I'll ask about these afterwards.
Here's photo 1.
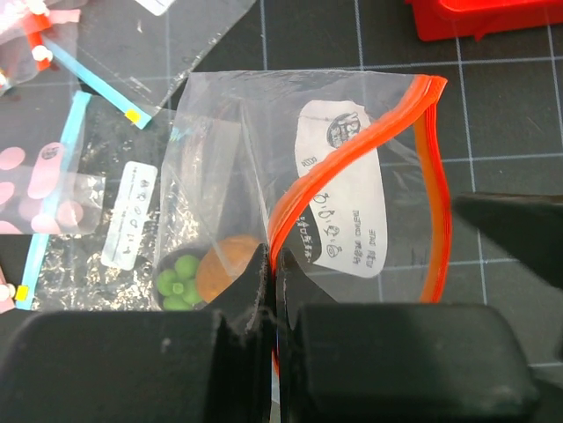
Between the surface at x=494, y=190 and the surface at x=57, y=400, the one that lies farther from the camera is the surface at x=494, y=190.
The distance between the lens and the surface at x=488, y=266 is 35.5 centimetres.
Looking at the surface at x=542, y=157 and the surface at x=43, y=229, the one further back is the surface at x=542, y=157.
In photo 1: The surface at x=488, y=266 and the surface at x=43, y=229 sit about 43.6 centimetres from each other.
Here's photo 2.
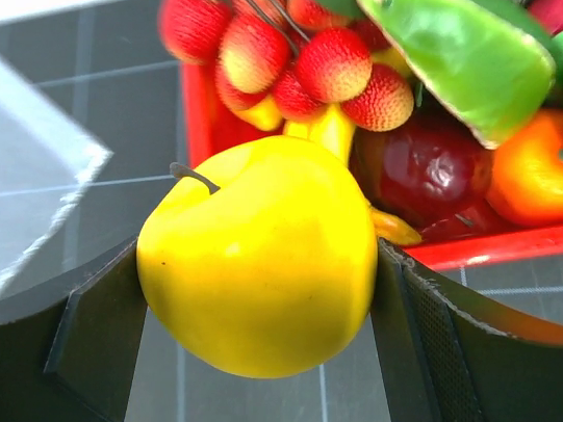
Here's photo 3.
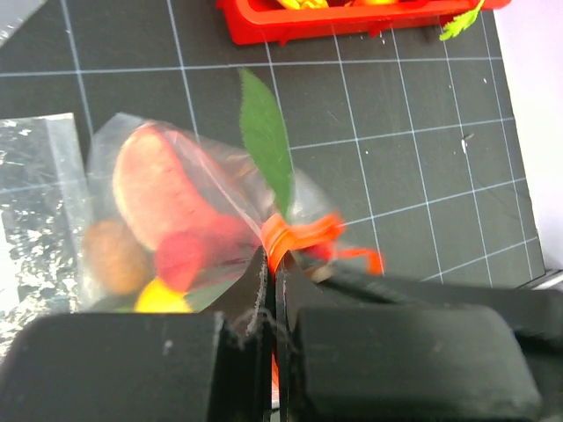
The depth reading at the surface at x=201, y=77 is 39.3 centimetres.
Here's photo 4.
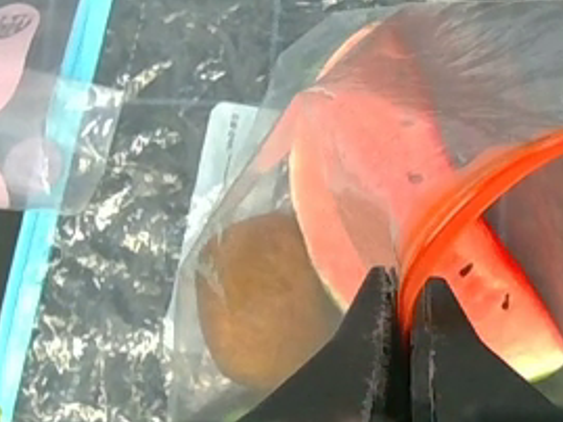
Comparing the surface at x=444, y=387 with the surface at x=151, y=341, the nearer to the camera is the surface at x=444, y=387.
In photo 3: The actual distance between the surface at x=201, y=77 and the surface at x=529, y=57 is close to 57.9 centimetres.
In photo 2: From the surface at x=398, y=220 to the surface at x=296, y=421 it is 16.4 centimetres.
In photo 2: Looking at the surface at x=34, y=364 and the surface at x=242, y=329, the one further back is the surface at x=242, y=329.
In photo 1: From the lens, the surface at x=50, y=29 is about 35.7 centimetres away.
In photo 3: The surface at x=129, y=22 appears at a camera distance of 36.6 centimetres.
